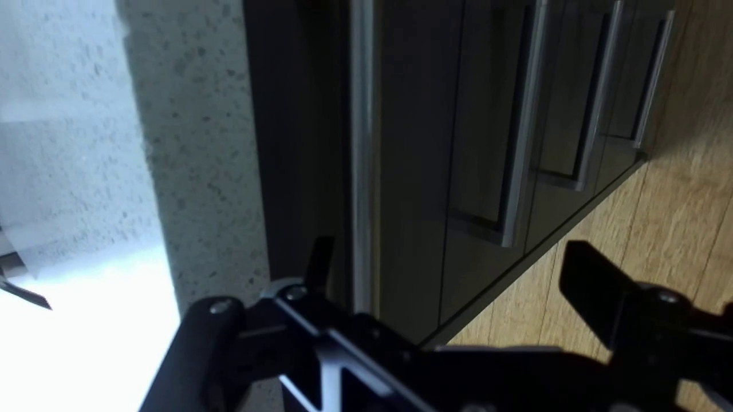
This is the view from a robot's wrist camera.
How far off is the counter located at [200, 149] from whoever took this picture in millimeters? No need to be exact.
129

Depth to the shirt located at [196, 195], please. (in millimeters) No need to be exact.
not found

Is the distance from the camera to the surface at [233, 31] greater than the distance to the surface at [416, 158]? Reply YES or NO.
NO

